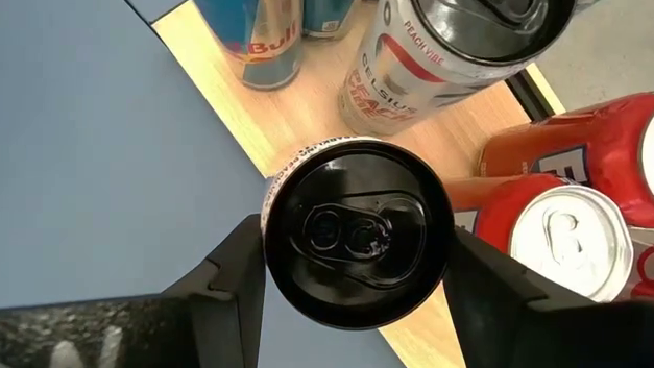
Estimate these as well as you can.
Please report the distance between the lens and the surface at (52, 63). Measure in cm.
Estimated at 27.7 centimetres.
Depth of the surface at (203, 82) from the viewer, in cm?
24.3 centimetres from the camera.
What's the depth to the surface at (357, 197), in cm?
It's about 9.3 centimetres away.
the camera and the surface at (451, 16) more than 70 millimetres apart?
yep
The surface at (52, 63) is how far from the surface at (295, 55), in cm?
Just about 22.0 centimetres.
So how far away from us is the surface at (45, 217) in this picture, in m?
About 0.275 metres from the camera.
